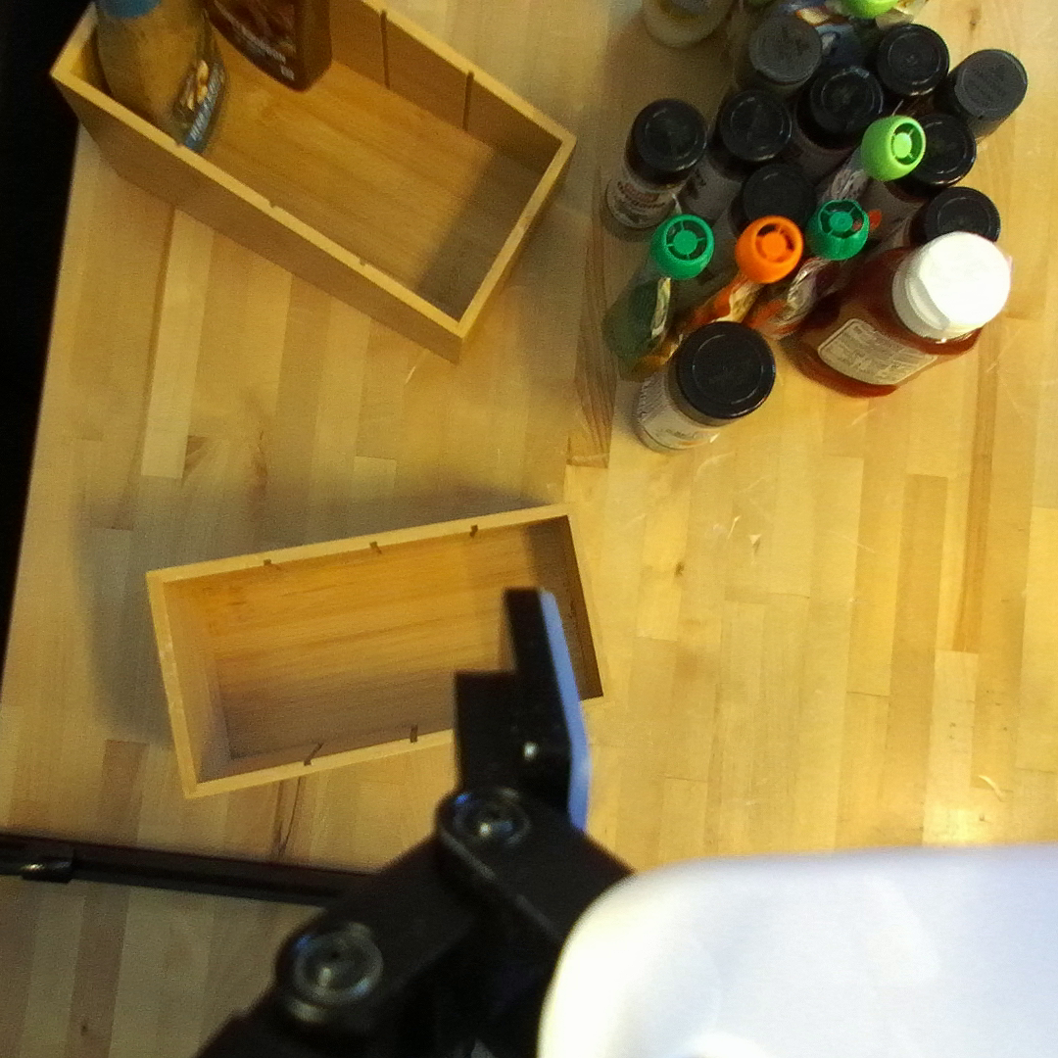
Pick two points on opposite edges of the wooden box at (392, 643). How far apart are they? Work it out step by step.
Actual size ~ 26.2 cm
Opposite edges: (164, 685), (585, 608)
Size in the image = sqrt((585 - 164)**2 + (685 - 608)**2) = 428 px
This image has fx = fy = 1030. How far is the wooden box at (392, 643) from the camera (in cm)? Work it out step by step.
Distance from the camera = focal length * actual size / size in the image = 1030 * 26.2 / 428 = 63.1 cm
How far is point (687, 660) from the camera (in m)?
0.676
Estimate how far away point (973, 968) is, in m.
0.071
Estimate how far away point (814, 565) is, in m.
0.680
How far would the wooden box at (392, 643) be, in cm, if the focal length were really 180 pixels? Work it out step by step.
Distance from the camera = focal length * actual size / size in the image = 180 * 26.2 / 428 = 11.0 cm
